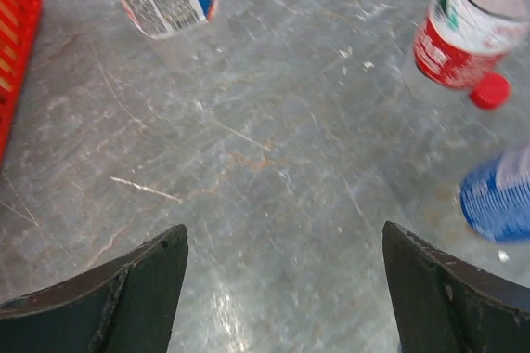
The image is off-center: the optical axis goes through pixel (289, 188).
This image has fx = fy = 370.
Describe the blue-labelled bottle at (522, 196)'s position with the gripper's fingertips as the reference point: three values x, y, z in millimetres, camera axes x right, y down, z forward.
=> (124, -16, 40)
